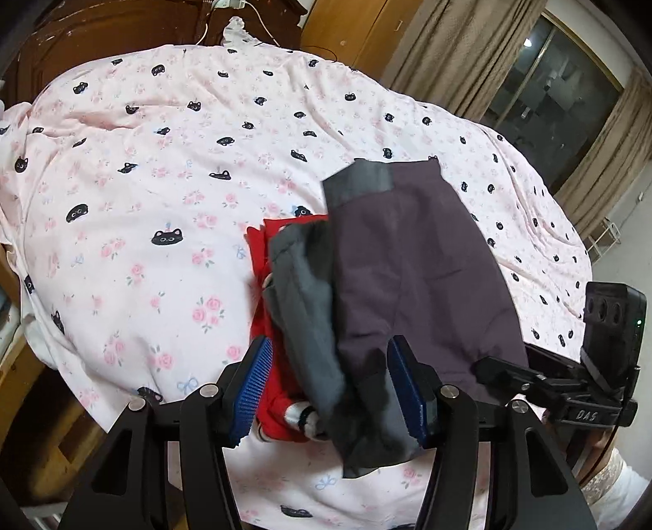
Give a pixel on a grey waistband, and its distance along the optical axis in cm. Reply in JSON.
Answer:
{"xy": [359, 182], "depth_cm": 16.1}

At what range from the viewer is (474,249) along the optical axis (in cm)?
16.6

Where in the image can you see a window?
(554, 99)

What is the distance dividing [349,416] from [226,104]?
61.5 centimetres

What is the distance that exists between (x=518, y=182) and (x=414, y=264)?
35.16 inches

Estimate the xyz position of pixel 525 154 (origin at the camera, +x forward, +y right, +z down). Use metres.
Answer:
(1.499, 1.644, -0.940)

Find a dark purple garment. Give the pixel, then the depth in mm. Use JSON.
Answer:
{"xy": [413, 261], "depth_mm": 157}

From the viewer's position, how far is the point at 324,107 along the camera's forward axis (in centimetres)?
61.3

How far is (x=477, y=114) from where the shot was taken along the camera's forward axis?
145.8 cm

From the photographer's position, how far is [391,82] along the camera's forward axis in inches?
64.23

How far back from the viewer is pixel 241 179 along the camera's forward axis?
0.334 metres

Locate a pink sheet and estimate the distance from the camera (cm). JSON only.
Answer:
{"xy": [138, 202], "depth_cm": 22.7}

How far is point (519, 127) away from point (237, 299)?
2329 millimetres

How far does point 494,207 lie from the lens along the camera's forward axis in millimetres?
693

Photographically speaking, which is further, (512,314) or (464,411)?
(512,314)

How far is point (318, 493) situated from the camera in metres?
0.148

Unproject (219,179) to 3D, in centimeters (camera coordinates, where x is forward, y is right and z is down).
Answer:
(31.4, -14.5, -11.7)

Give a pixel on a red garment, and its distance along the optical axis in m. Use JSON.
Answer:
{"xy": [275, 382], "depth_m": 0.141}

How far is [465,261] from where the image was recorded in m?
0.161

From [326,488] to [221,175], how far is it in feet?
1.257

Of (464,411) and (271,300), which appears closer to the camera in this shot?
(464,411)

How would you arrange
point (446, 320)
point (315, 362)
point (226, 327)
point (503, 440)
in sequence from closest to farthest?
point (503, 440) → point (315, 362) → point (446, 320) → point (226, 327)
